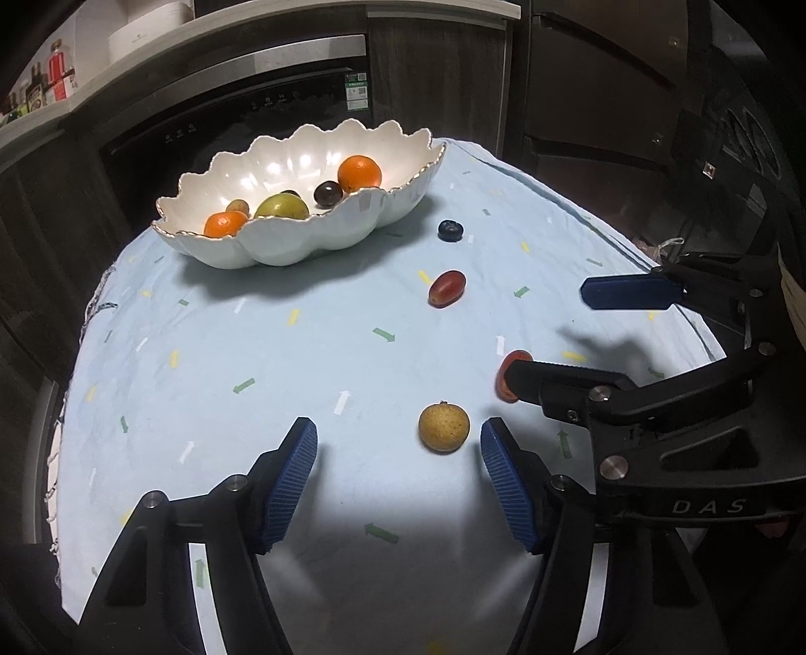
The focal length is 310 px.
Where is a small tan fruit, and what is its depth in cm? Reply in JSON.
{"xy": [443, 423], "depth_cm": 12.9}
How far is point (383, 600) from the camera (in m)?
0.095
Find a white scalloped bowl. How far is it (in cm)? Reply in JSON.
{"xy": [297, 162], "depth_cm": 33.6}
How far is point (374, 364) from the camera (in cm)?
17.3
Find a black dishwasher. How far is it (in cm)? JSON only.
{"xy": [278, 89], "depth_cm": 40.4}
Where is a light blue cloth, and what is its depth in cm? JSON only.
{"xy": [189, 330], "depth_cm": 19.5}
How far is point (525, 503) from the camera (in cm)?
7.0
